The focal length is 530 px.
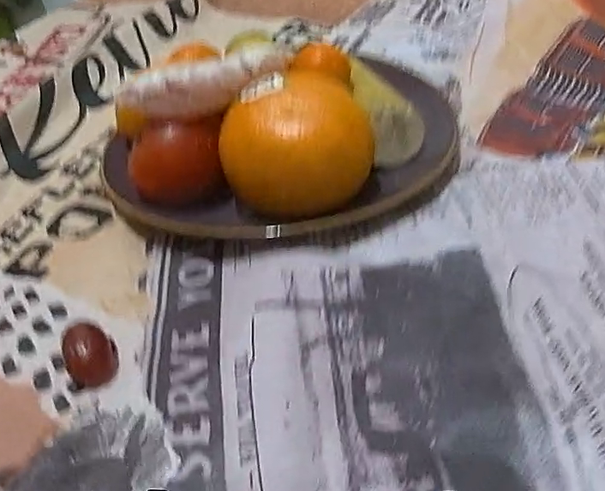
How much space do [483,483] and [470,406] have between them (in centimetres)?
2.9

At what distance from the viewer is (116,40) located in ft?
1.318

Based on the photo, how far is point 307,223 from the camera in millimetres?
218

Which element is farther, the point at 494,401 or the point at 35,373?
the point at 35,373

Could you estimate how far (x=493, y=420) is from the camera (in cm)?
16.4

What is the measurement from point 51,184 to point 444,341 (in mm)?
240

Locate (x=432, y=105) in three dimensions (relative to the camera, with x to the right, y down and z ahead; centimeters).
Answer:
(7.1, -8.1, 28.6)

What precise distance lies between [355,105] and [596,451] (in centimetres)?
16.3

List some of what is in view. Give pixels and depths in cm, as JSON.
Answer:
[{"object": "dark plate", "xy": [435, 139], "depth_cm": 26.3}]

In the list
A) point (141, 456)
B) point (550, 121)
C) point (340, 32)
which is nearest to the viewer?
point (141, 456)

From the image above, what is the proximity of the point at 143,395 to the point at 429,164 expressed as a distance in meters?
0.162

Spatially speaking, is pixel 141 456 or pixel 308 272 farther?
pixel 308 272

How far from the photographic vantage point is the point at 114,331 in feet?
0.673

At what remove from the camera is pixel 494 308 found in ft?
0.655

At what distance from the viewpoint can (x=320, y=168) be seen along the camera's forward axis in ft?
0.692

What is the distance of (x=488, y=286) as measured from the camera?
0.207 metres

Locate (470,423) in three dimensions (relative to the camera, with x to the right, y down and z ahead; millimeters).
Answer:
(57, 58, 164)

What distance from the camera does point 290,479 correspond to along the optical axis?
15.2 cm
